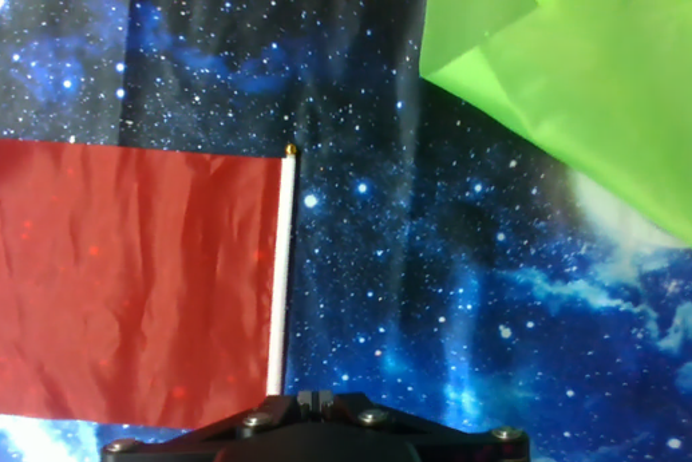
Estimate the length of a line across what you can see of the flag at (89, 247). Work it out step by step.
True size ≈ 19.6 cm
Endpoints: (80, 417), (96, 146)
Size in pixels = √((96 − 80)² + (417 − 146)²) = 271 px
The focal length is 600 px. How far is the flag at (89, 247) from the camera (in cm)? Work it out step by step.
Distance from the camera = focal length × true size ÷ size in pixels = 600 × 19.6 ÷ 271 = 43.4 cm
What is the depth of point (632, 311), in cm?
43.1
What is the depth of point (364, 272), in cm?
43.4
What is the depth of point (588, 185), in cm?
43.0
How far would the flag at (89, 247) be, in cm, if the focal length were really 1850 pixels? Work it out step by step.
Distance from the camera = focal length × true size ÷ size in pixels = 1850 × 19.6 ÷ 271 = 133.8 cm
